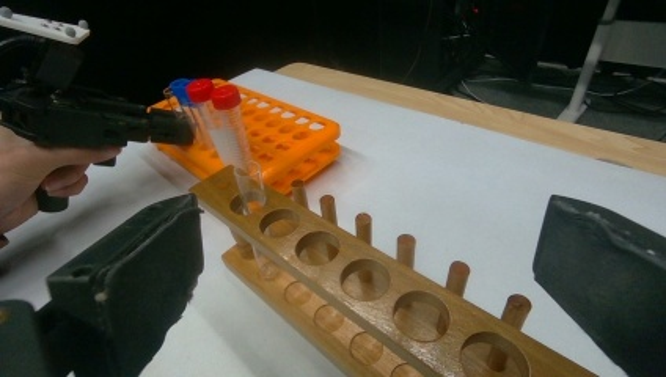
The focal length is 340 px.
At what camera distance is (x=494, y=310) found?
0.227 m

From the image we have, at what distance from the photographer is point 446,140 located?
38.2 centimetres

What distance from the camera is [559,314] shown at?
0.220 meters

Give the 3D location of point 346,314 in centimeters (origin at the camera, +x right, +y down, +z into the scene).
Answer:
(0.7, 5.7, 15.3)

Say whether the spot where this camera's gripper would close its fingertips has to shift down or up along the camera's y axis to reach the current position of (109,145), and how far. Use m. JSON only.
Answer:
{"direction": "up", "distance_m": 0.046}

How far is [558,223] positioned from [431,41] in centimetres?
156.3

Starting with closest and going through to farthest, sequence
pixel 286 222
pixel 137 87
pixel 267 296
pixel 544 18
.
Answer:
pixel 286 222
pixel 267 296
pixel 137 87
pixel 544 18

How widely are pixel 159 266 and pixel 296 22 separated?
1.639m

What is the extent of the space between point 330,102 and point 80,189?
31.4cm

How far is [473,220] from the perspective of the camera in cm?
28.9

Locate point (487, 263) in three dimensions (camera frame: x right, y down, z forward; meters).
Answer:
(0.118, 0.056, 0.256)

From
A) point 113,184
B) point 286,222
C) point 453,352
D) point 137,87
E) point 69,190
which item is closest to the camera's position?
point 453,352

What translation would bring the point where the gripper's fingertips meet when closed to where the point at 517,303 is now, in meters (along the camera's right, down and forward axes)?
(0.073, 0.043, 0.038)

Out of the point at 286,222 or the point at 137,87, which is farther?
the point at 137,87

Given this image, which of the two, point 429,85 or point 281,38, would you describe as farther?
point 429,85

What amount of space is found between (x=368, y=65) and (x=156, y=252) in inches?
63.87

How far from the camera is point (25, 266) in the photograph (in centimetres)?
30.5

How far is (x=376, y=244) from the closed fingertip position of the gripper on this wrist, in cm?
17.6

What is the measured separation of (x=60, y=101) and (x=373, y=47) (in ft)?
4.653

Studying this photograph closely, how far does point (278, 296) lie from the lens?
237 mm

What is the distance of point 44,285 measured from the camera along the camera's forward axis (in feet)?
0.939

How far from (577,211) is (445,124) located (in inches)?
13.94

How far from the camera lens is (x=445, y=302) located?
0.143 metres

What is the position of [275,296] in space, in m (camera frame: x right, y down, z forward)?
(-0.039, 0.074, 0.237)

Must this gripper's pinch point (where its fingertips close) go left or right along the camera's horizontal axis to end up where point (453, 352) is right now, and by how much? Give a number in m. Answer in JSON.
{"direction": "right", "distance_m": 0.037}

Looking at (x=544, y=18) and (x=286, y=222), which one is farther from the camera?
(x=544, y=18)

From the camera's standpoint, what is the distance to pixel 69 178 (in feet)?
0.962
